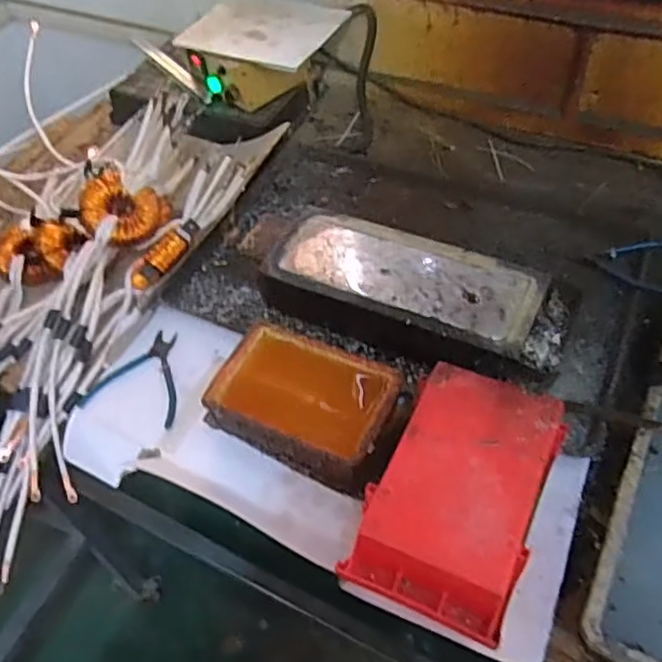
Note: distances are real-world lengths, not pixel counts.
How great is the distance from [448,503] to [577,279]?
0.443 metres

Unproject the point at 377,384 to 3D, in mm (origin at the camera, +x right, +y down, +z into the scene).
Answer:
(53, 61, 734)

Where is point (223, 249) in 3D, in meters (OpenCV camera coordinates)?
(-0.158, -0.120, 0.946)

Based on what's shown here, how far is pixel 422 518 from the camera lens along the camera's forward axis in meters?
0.574

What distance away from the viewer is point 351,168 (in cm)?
108.2

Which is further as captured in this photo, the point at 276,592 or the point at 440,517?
the point at 276,592

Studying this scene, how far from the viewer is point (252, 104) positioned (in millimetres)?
1107

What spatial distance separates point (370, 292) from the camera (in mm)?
787

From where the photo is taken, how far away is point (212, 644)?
4.453 ft

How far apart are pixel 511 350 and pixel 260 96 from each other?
66.6 centimetres

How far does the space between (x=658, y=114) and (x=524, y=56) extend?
235 millimetres

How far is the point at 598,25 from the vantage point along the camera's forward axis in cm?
99.0

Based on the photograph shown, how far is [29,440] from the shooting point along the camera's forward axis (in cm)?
81.6

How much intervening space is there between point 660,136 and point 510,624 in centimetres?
83.7

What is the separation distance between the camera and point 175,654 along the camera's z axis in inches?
53.61

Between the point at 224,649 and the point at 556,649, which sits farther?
the point at 224,649

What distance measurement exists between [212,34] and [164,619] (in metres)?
1.189

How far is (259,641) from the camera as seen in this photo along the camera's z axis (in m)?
1.330

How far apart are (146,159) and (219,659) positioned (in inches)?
40.02

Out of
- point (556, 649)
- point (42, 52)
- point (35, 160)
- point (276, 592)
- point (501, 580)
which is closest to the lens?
point (501, 580)

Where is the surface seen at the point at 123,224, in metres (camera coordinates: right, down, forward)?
(-0.299, -0.154, 0.927)

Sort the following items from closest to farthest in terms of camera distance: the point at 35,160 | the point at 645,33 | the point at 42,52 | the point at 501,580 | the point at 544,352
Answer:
the point at 501,580, the point at 544,352, the point at 645,33, the point at 35,160, the point at 42,52

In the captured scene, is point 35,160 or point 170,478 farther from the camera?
point 35,160
